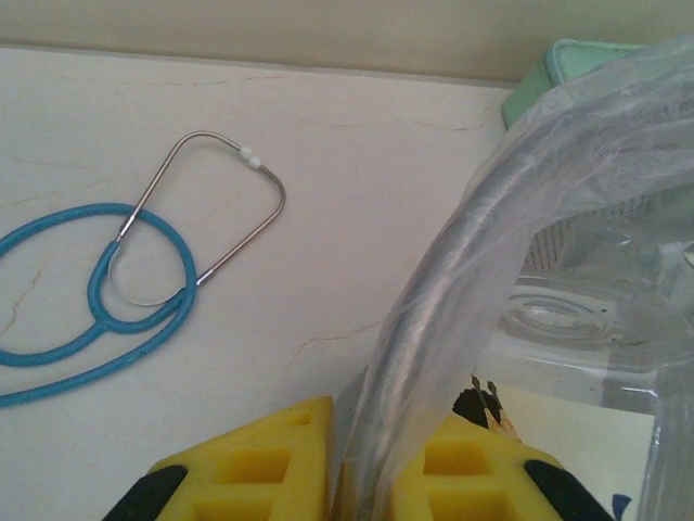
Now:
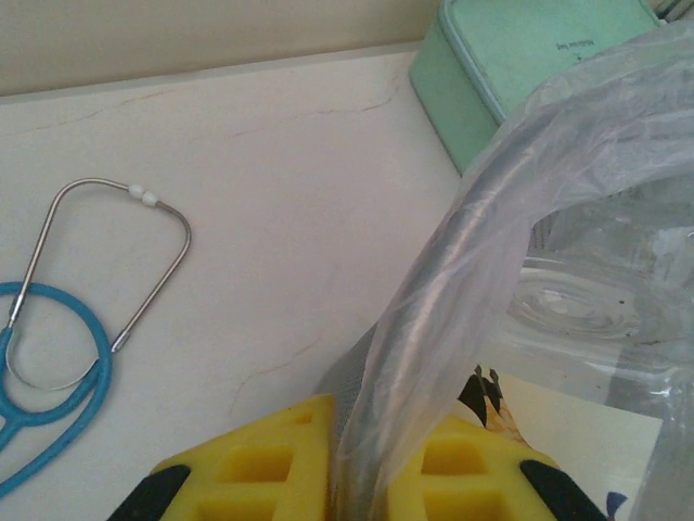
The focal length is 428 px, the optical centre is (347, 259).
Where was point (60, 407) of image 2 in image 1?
[142, 322]
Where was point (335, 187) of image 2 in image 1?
[419, 190]
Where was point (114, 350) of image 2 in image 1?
[199, 283]
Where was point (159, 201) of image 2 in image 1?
[263, 165]
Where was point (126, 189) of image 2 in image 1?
[237, 148]
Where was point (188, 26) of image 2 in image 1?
[319, 25]
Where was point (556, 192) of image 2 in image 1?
moved
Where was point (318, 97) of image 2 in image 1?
[417, 110]
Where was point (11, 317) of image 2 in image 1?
[120, 233]
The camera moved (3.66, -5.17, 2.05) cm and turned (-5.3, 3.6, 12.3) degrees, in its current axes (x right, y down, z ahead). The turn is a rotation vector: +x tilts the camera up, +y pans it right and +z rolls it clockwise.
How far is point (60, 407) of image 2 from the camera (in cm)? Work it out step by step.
Match in image 1: (142, 322)
Lens distortion: small
Corrected for the turn = (142, 322) rotated by (5.3, -3.6, -12.3) degrees = (126, 329)
Shift in y = 329 − 407 = -78 px
Pixels from centre = 329 − 259 = 70 px
Depth = (focal length × move down − pixels from centre × move ahead) / shift = (428 × (-5.17) − 70 × 2.05) / (-78) = (-2212.76 − 143.5) / (-78) = -2356.26 / (-78) = 30.2 cm
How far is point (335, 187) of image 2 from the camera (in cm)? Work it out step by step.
Match in image 1: (419, 190)
Lens distortion: small
Corrected for the turn = (419, 190) rotated by (5.3, -3.6, -12.3) degrees = (372, 138)
Shift in y = 138 − 187 = -49 px
Pixels from centre = 138 − 259 = -121 px
Depth = (focal length × move down − pixels from centre × move ahead) / shift = (428 × (-5.17) − (-121) × 2.05) / (-49) = (-2212.76 − (-248.05)) / (-49) = -1964.71 / (-49) = 40.1 cm
